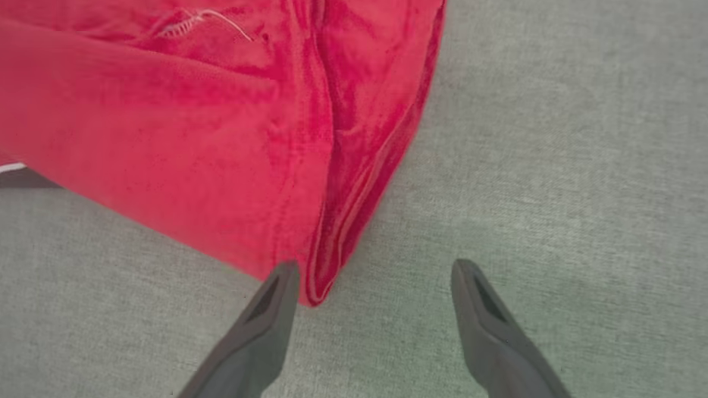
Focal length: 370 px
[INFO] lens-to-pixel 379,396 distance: 5.8 inches.
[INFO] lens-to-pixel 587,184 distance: 5.7 inches.
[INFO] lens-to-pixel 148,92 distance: 6.5 inches.
